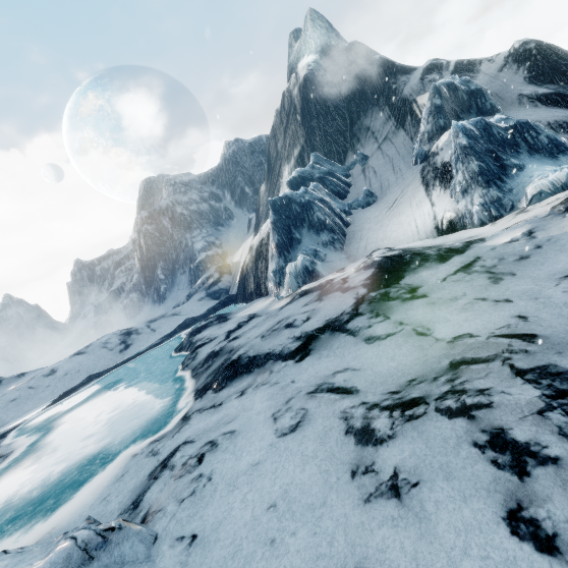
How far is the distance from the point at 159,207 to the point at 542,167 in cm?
6855

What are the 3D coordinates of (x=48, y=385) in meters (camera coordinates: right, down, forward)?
(-22.50, 9.58, 31.08)

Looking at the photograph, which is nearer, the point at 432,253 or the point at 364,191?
the point at 432,253

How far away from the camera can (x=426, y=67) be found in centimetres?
3425

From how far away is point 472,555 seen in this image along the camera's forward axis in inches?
124

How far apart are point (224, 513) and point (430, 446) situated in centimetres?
334

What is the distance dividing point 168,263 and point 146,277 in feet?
19.6

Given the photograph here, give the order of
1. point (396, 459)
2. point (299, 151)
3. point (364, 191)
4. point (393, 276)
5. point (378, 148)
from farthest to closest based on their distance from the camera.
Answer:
point (299, 151)
point (378, 148)
point (364, 191)
point (393, 276)
point (396, 459)

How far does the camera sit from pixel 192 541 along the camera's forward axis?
5.00m

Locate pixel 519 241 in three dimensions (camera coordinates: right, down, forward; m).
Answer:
(8.14, -1.49, 11.38)

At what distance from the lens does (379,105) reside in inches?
1485

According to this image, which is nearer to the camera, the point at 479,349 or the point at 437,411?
the point at 437,411

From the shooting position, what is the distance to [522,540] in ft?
10.00

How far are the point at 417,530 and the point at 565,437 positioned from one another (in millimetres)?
1857

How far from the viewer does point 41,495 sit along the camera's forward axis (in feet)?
36.2

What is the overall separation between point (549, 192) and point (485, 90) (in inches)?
633

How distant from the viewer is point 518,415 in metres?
4.10

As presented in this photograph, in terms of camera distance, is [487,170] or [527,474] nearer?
[527,474]

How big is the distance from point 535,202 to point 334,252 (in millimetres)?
12108

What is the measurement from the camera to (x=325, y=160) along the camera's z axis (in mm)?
37256

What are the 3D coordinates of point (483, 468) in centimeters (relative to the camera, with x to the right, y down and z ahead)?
(223, 207, 381)

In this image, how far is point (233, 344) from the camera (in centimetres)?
1552

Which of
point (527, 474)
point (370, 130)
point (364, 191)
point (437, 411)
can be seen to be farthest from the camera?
point (370, 130)
